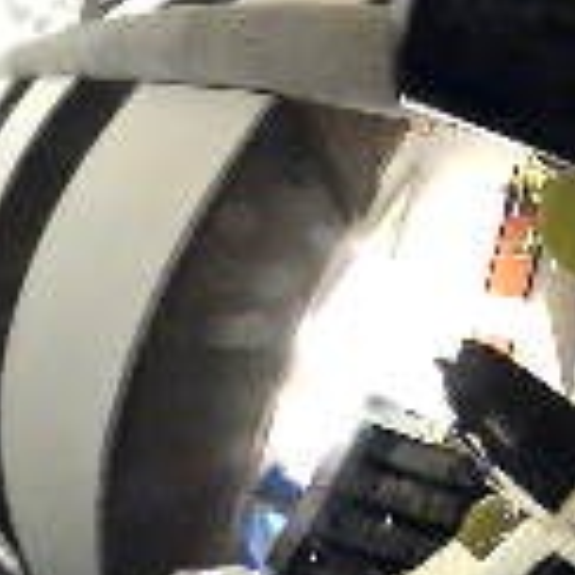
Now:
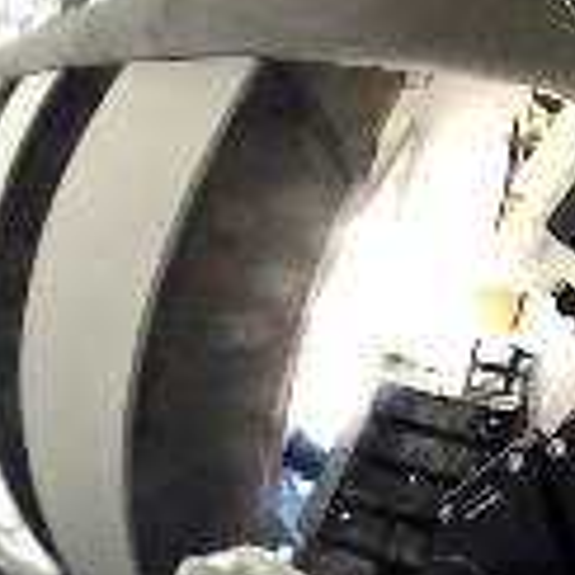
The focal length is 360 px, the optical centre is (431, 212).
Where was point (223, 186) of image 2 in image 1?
[226, 215]
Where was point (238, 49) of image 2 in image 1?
[252, 84]
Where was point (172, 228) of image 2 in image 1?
[172, 252]
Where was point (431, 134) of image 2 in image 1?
[433, 174]
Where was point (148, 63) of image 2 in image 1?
[163, 85]
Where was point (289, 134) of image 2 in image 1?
[294, 168]
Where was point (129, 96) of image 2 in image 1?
[142, 112]
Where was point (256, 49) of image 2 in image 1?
[270, 86]
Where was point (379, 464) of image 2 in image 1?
[354, 504]
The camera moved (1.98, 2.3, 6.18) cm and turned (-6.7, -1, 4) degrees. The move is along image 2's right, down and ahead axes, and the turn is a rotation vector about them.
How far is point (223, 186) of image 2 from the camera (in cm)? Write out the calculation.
Same point in image 1: (226, 215)
Lens distortion: too large to triangulate
Depth by eye ≈ 180.8 cm
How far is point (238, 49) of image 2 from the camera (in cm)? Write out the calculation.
Same point in image 1: (252, 84)
Lens distortion: too large to triangulate
Depth by eye ≈ 180.6 cm
